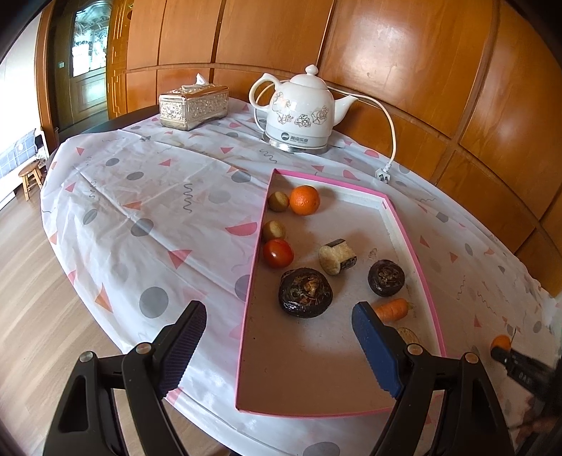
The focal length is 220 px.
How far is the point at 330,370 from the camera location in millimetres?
147

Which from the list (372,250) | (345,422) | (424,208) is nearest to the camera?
(345,422)

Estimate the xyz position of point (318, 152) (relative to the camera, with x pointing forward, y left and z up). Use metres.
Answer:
(0.461, -0.081, 0.168)

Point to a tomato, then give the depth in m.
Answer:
(278, 254), 0.203 m

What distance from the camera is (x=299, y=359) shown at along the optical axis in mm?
152

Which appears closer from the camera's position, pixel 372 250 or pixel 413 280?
pixel 413 280

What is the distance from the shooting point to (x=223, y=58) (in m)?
0.542

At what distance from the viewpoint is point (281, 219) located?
0.885 ft

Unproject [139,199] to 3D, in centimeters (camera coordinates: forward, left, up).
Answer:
(25.8, 19.4, 4.3)

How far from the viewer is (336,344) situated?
0.542 feet

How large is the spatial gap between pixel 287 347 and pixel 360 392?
2.96 inches

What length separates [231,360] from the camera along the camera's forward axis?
5.71 inches

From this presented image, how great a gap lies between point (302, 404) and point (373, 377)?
6.8 cm

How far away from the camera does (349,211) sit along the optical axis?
1.025 ft

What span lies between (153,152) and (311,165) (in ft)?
1.030

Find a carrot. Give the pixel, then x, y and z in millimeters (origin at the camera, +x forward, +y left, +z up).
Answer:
(391, 310), at (181, -106, -77)

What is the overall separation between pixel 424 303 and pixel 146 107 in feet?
3.088

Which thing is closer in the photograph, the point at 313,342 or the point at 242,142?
the point at 313,342

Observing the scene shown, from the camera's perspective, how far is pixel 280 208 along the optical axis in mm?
274
